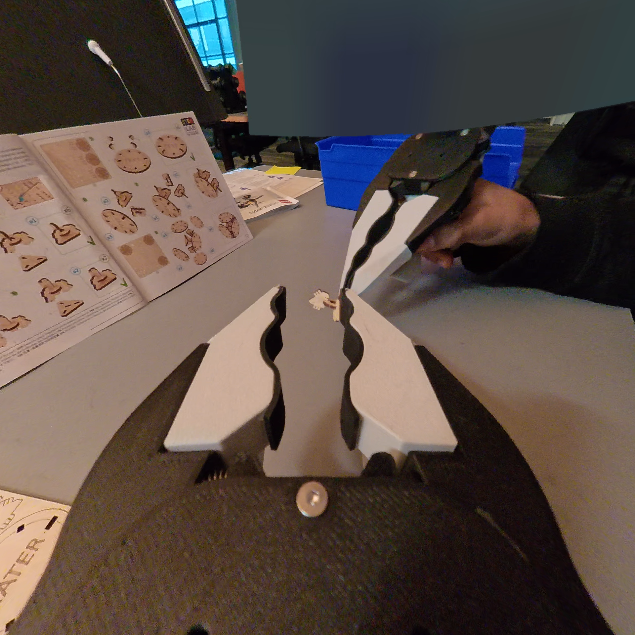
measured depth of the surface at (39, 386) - 225 millimeters
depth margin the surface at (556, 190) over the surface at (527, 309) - 1665 millimeters
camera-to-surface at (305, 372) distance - 223 millimeters
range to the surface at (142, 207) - 295 millimeters
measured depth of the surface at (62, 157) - 245 millimeters
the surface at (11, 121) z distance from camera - 231 millimeters
